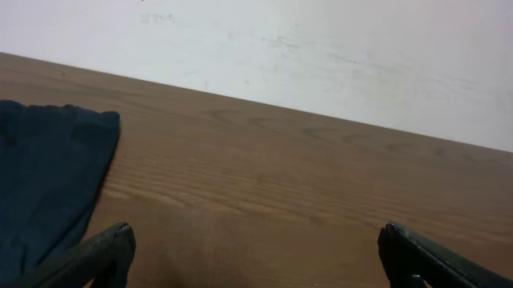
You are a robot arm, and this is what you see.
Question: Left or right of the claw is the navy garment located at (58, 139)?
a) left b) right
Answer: a)

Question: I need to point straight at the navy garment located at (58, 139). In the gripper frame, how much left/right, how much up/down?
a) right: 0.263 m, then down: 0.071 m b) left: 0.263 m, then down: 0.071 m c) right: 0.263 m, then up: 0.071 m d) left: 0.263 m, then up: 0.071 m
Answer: b)

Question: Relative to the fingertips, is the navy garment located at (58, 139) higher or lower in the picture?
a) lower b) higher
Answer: b)

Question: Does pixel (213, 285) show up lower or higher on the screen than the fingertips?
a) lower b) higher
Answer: a)

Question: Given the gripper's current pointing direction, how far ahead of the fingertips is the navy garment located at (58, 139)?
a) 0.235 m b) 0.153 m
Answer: a)

